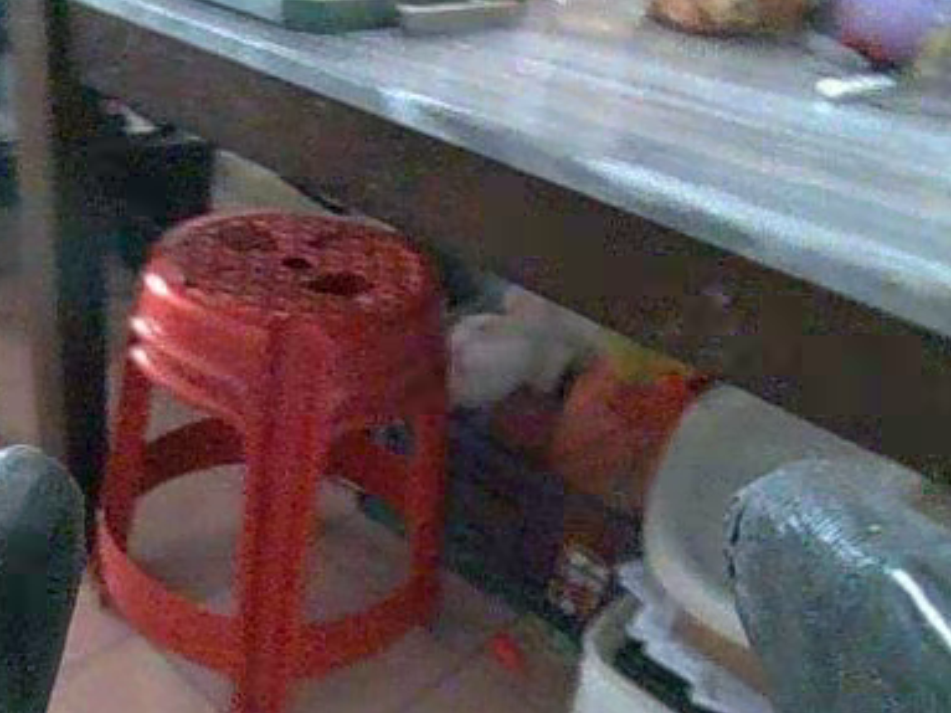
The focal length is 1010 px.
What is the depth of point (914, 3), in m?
0.786
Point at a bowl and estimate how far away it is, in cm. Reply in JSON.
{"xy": [897, 1], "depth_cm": 78.9}
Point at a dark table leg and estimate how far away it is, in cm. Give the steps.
Position in the image: (63, 125)
Edges: (24, 251), (111, 246)
Span in pixels = √((111 − 24)² + (251 − 246)²) = 87 px
Physical span ≈ 8.7 cm
Depth = focal length × physical span / span in pixels = 1010 × 8.7 / 87 = 101.0 cm
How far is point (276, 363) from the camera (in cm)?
86.7
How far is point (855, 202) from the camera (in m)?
0.518
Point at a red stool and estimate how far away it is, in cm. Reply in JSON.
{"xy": [289, 324], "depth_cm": 87.0}
